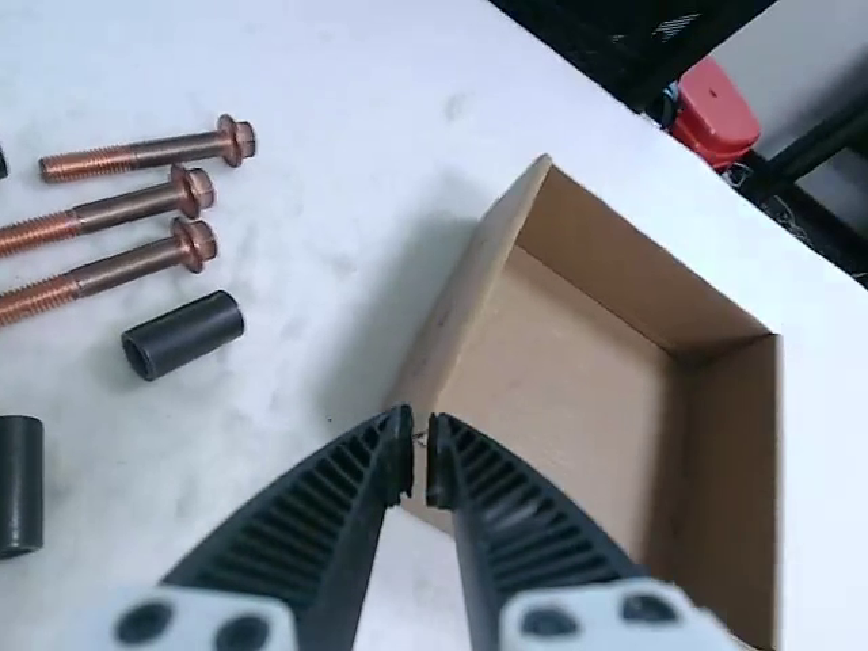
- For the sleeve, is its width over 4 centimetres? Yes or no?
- No.
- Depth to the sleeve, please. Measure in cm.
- 22.2 centimetres.
